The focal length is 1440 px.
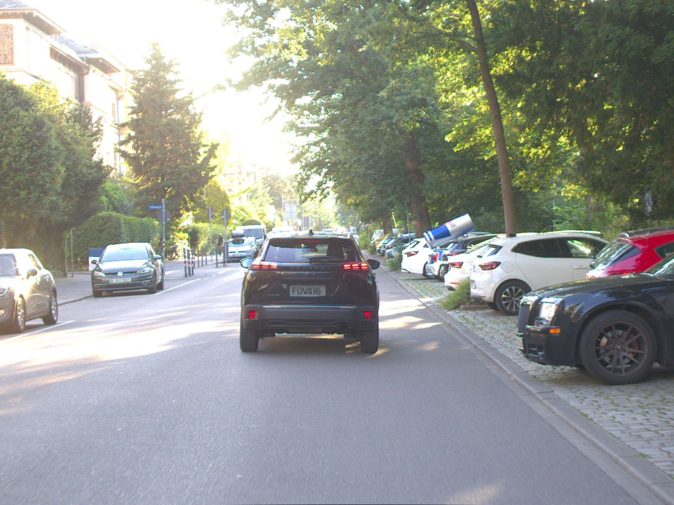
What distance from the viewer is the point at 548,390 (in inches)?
537

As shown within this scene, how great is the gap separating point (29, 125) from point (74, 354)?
26.2 metres

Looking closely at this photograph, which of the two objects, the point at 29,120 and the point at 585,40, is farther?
the point at 29,120

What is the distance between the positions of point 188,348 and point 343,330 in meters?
1.97

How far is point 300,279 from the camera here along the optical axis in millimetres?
17197

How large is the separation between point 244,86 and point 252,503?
50.6 m

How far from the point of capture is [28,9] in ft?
247

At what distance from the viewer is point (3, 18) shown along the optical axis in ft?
249

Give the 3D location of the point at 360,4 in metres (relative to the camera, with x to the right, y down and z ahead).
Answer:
(0.50, -5.12, 30.00)

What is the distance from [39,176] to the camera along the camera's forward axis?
42.8 metres

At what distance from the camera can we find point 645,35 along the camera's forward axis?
28.2m

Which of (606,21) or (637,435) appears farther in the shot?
(606,21)

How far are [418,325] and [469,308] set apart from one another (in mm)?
4600

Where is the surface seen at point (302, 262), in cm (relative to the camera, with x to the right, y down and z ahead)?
(-41, 12, 1740)

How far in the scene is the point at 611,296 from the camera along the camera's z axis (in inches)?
538

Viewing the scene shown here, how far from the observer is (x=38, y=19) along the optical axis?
76.6m

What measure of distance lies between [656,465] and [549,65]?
2018 centimetres

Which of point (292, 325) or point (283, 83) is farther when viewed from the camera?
point (283, 83)

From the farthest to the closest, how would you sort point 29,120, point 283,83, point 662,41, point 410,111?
point 283,83 → point 410,111 → point 29,120 → point 662,41

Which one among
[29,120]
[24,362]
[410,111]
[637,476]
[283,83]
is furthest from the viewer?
[283,83]

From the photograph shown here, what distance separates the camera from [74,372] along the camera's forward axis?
580 inches

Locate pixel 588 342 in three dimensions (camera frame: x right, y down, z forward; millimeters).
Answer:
(2398, 851, 13756)

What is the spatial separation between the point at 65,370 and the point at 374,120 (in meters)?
44.8
